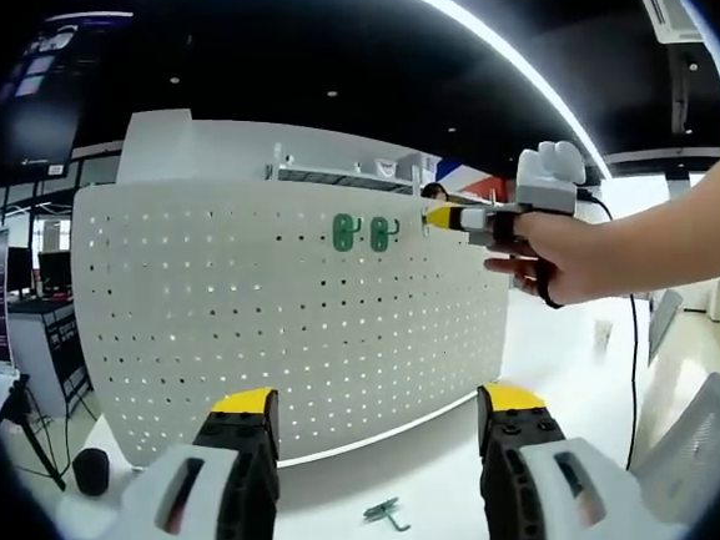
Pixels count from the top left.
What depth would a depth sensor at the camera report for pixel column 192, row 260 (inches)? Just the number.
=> 9.3
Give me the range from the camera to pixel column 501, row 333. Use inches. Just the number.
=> 19.3
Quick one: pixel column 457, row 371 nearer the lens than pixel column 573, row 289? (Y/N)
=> N
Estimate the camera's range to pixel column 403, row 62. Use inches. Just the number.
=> 72.0
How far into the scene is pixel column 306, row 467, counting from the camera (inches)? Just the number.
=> 11.3
